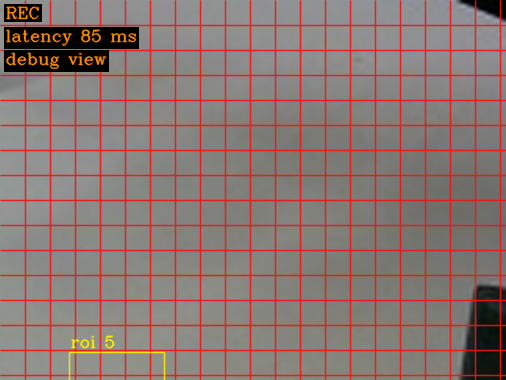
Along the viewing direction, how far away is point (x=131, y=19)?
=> 41.4 centimeters
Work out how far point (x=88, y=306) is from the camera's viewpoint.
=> 23.3 centimeters
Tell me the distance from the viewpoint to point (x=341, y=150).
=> 36.0 centimeters
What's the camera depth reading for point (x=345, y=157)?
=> 35.7 centimeters
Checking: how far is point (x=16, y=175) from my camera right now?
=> 27.6 centimeters
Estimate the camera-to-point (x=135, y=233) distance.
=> 26.9 centimeters
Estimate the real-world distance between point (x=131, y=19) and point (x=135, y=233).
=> 17.9 centimeters
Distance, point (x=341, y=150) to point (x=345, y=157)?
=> 0.5 centimeters
